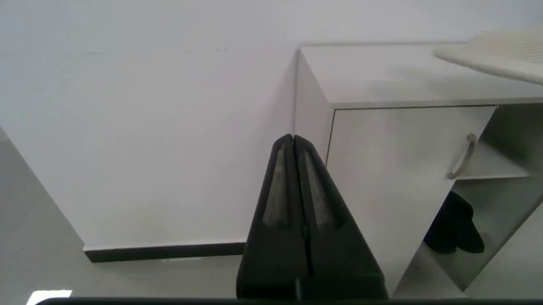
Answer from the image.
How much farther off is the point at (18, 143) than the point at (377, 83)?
23.0 centimeters farther.

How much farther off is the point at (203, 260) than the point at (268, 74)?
38.5 centimeters farther.

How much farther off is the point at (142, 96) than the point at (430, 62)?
10.7 centimeters farther.

